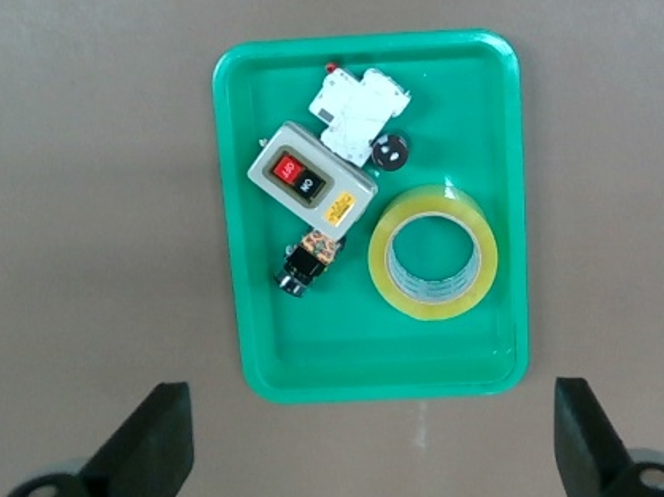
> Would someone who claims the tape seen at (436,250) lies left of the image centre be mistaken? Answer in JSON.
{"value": "yes"}
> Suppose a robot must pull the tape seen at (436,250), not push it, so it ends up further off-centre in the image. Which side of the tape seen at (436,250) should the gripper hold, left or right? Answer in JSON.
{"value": "right"}
